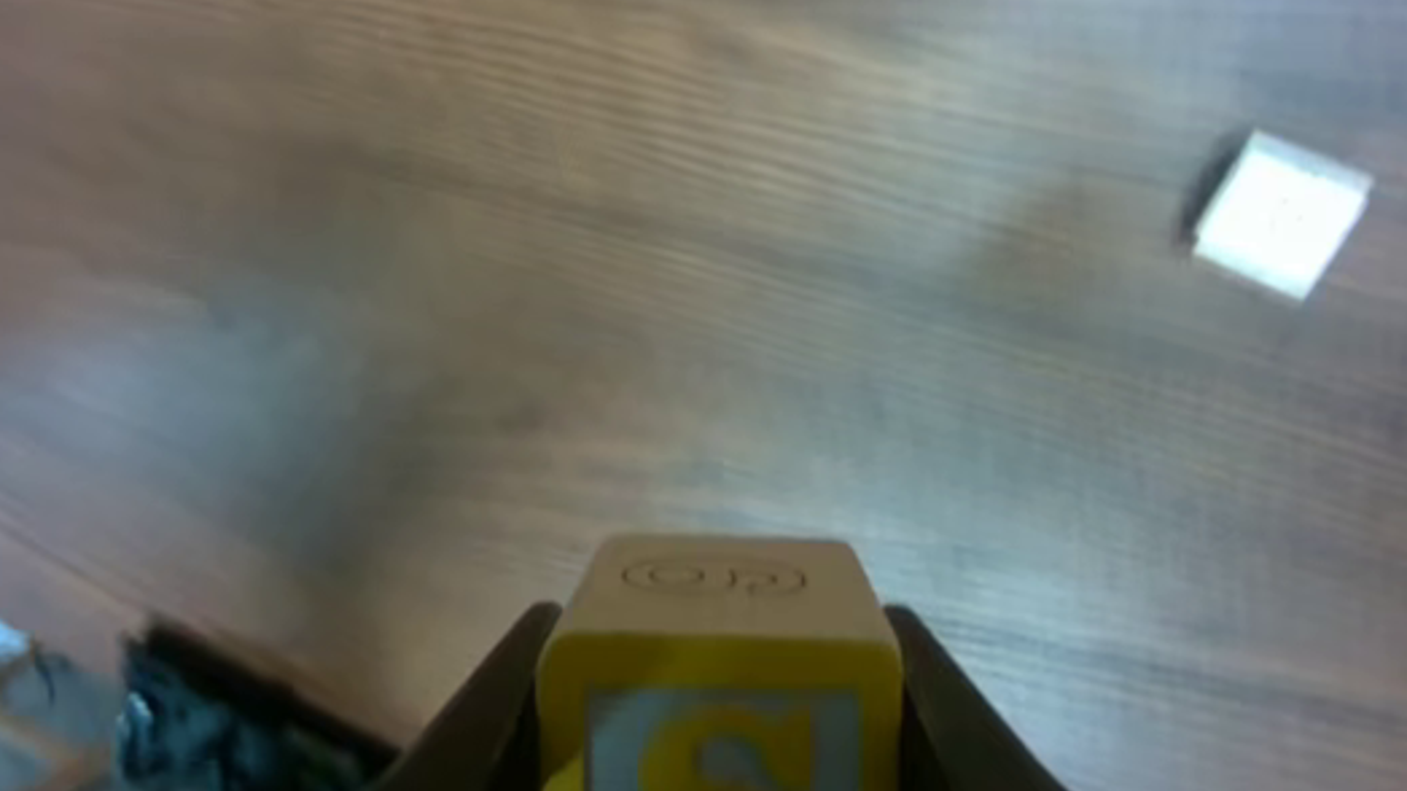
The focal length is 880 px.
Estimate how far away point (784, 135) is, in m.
0.294
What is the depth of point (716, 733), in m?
0.076
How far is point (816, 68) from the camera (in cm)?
28.4
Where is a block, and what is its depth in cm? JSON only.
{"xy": [719, 665], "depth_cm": 7.5}
